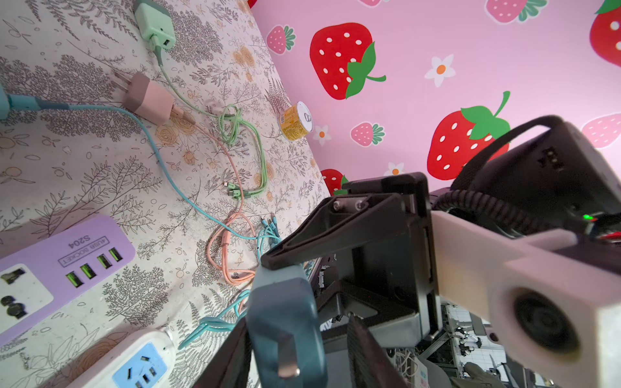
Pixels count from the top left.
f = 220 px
Question: If the gripper always grabs whichever remaining object is closest to the camera, would it grab the purple power strip at (60, 265) earlier than the green charger at (154, 23)?
Answer: yes

Question: Does the green charger at (154, 23) fall short of being as far from the camera as the purple power strip at (60, 265)?
Answer: no

Question: Is the green charger at (154, 23) closer to the image's right edge than to its left edge?
Answer: no

Question: Pulling the purple power strip at (60, 265) to centre it in the picture: is the leading edge its left or right side?
Answer: right

